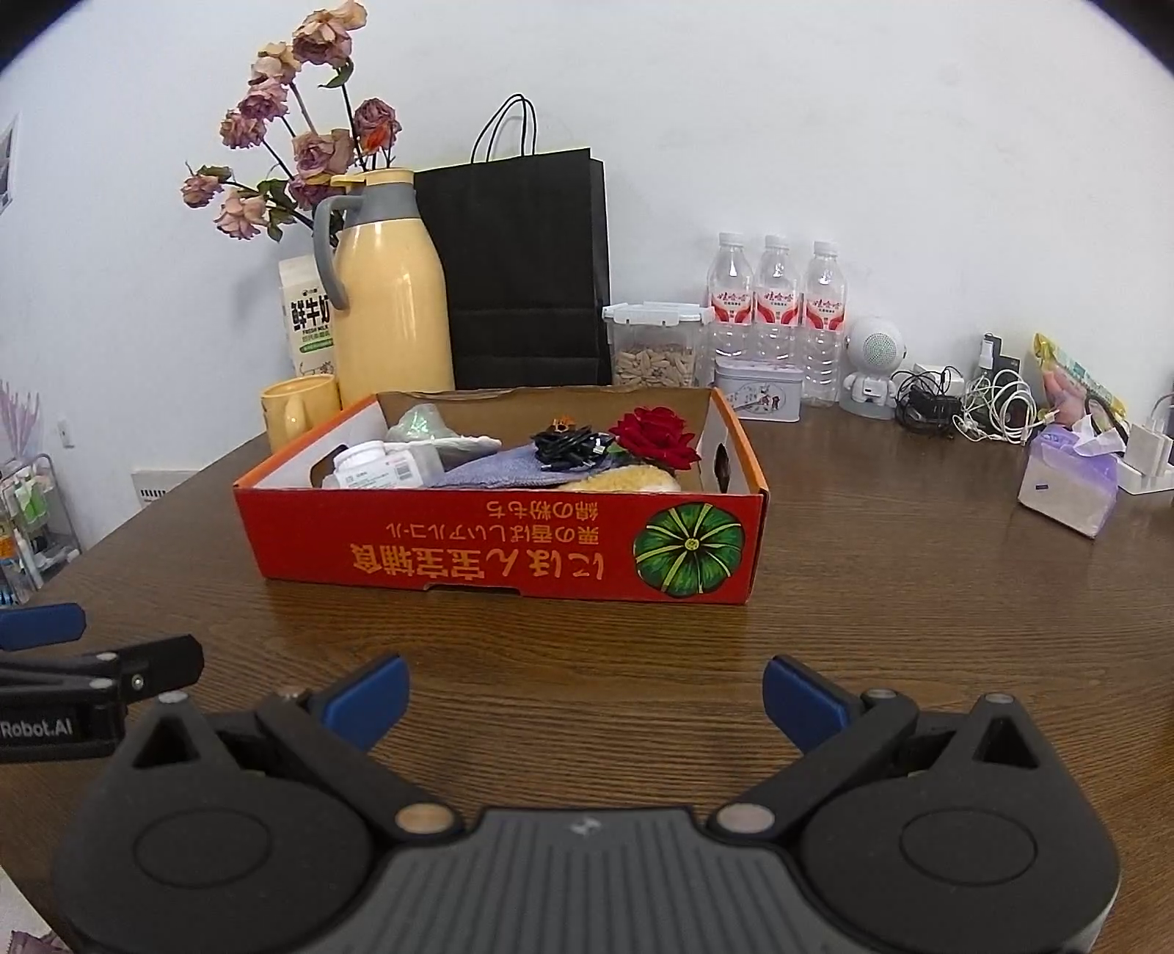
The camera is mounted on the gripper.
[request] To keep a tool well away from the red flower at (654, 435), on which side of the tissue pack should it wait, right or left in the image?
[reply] right
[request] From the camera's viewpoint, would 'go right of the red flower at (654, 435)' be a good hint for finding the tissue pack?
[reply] yes
